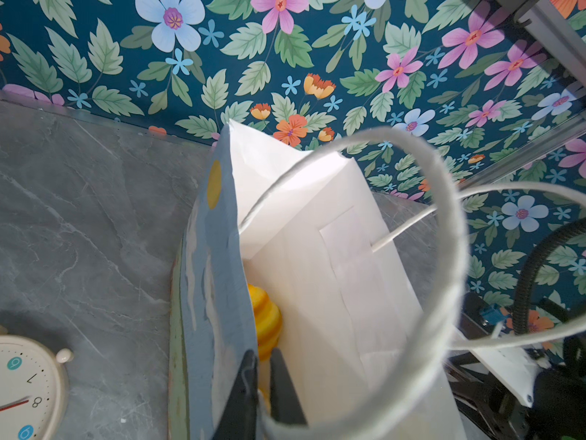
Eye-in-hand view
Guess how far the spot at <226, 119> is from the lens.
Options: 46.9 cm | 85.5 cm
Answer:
46.9 cm
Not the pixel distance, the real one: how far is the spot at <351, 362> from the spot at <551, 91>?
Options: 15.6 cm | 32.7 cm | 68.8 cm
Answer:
68.8 cm
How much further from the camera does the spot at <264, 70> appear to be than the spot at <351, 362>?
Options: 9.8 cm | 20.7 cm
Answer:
20.7 cm
